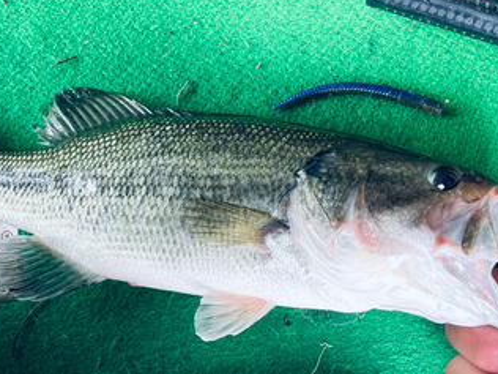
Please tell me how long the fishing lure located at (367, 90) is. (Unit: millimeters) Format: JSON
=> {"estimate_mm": 96}
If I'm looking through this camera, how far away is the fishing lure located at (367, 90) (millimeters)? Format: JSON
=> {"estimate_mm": 348}
